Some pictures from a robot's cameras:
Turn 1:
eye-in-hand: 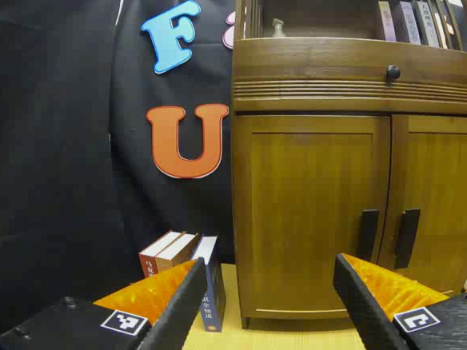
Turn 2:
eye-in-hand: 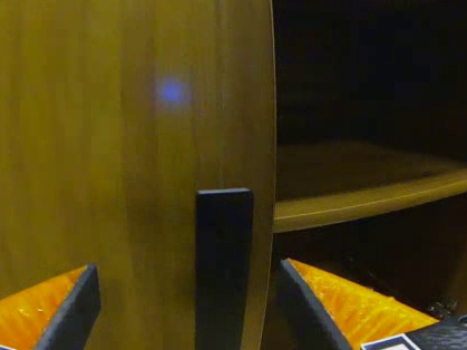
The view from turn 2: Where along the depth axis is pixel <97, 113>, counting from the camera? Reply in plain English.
Pixel <97, 113> sits about 17.5 cm away.
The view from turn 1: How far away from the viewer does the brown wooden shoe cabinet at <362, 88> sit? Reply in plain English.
The brown wooden shoe cabinet at <362, 88> sits about 34.8 cm away.
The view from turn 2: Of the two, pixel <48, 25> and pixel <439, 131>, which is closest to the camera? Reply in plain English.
The nearer one is pixel <48, 25>.
